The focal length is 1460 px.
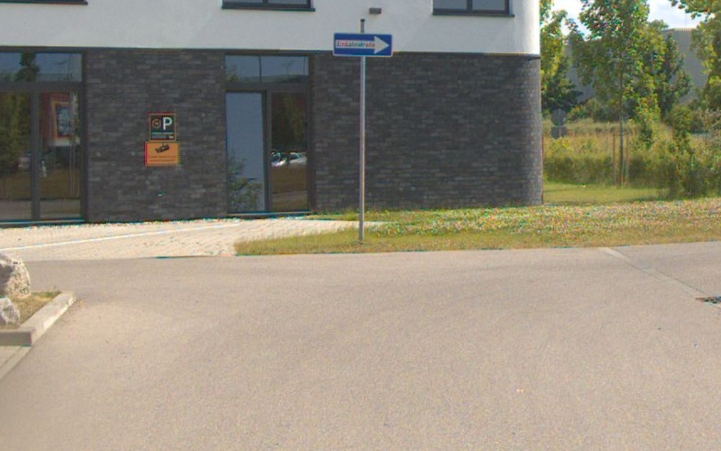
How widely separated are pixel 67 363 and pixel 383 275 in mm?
6234

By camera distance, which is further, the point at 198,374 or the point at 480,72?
the point at 480,72

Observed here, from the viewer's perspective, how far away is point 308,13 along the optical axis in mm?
26747

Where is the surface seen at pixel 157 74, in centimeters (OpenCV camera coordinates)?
(-354, -253, 2580)

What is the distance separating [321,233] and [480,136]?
675 cm

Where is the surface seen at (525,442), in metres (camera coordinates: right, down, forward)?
(0.84, 1.05, 7.43)

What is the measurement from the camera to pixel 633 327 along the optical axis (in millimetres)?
11884

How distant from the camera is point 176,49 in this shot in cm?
2589

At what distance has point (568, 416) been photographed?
26.6 feet

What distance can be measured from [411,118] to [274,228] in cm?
483

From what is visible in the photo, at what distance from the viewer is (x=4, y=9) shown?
24834mm

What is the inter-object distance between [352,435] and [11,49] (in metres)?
18.6

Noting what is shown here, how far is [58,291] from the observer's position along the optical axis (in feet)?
49.5

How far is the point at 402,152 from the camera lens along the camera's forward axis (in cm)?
2757

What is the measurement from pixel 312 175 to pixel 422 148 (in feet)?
7.26

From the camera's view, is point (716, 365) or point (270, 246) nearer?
point (716, 365)

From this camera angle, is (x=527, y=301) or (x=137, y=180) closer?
(x=527, y=301)

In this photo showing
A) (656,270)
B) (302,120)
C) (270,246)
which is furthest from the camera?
(302,120)

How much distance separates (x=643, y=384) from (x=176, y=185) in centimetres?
1775

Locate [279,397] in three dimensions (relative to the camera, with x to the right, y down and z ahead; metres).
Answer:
(-0.47, 0.96, 8.75)

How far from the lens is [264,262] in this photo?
59.1ft

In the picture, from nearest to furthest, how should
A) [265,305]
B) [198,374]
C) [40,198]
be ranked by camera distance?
[198,374], [265,305], [40,198]

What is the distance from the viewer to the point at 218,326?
12075 millimetres
